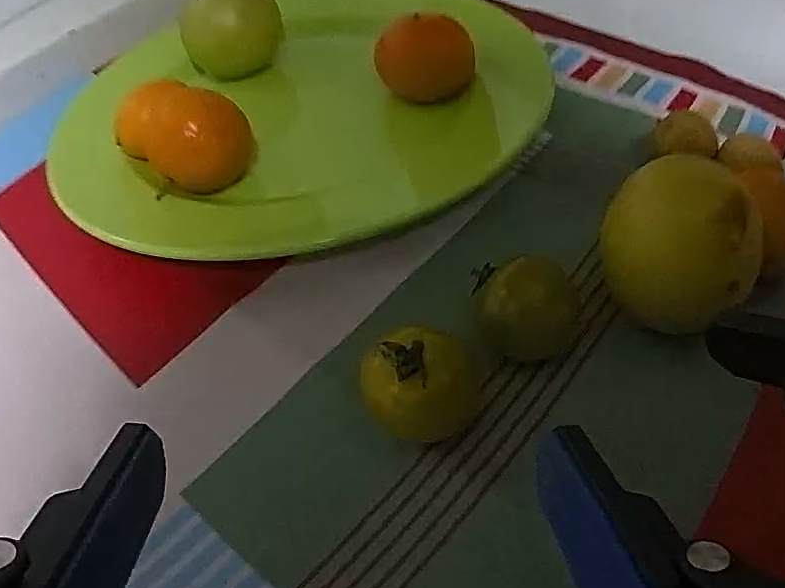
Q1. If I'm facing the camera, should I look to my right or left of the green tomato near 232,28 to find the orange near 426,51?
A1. Left

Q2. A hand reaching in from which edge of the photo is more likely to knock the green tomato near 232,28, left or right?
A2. Left

